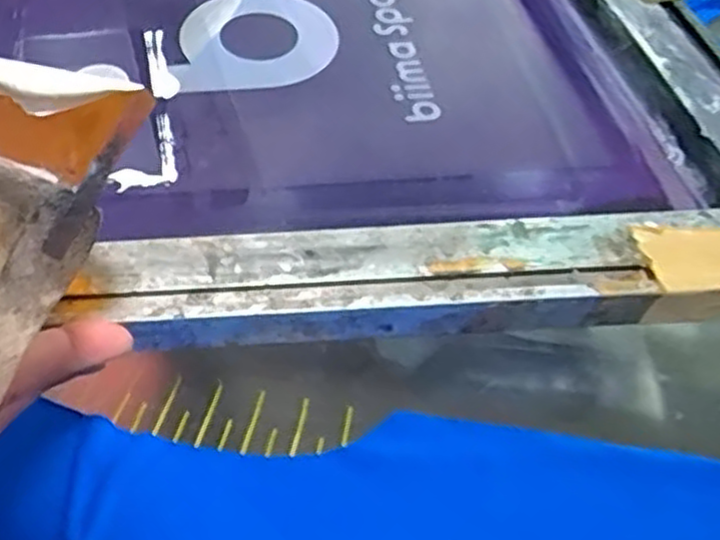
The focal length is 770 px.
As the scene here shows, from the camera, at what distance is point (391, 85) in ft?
1.387

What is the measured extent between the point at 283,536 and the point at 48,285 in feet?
0.510

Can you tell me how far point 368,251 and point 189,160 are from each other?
0.355ft

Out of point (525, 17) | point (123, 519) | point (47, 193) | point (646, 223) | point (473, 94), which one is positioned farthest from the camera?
point (525, 17)

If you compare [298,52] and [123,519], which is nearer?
[123,519]

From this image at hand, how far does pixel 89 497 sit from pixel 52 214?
16.8cm

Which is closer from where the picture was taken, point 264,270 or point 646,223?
point 264,270

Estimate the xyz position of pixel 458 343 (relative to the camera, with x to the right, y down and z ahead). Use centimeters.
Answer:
(4.3, 3.2, 39.8)

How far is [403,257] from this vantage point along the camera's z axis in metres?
0.323

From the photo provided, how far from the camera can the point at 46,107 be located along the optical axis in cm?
20.7

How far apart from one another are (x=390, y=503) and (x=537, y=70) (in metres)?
0.248

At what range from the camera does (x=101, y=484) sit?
12.37 inches

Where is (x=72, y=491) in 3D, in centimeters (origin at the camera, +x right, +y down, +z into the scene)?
(-11.7, 9.0, 31.0)

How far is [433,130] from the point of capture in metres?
0.407

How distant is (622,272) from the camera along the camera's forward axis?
0.337m

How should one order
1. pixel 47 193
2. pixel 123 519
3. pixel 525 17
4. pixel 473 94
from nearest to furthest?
pixel 47 193 < pixel 123 519 < pixel 473 94 < pixel 525 17

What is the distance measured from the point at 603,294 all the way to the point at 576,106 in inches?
5.35

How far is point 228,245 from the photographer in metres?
0.315

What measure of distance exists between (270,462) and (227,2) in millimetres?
268

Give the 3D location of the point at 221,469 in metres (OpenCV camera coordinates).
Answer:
(-0.058, 0.080, 0.324)

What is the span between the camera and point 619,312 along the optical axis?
33.7cm

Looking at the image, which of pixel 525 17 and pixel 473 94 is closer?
pixel 473 94

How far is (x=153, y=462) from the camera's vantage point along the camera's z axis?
324 millimetres
